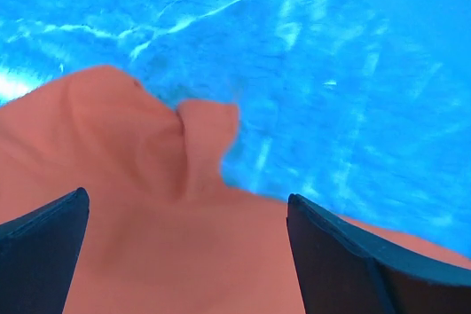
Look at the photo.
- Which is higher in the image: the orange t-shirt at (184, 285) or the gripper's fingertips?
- The gripper's fingertips.
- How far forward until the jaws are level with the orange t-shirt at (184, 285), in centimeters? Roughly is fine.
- 3 cm.
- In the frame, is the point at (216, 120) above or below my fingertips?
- Above.
